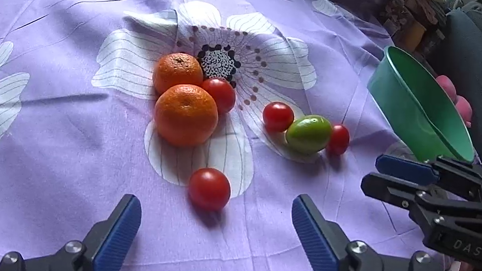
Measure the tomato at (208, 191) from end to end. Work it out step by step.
True span ≈ 2.8 cm
Opposite edges: (208, 167), (208, 211)
Apparent span = 211 - 167 = 44 px
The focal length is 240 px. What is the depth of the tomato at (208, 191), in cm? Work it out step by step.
Depth = focal length · true span / apparent span = 240 · 2.8 / 44 = 15.3 cm
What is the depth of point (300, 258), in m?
0.14
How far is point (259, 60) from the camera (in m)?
0.24
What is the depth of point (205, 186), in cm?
14.6
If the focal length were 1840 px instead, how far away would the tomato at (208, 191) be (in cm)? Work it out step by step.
Depth = focal length · true span / apparent span = 1840 · 2.8 / 44 = 117.1 cm
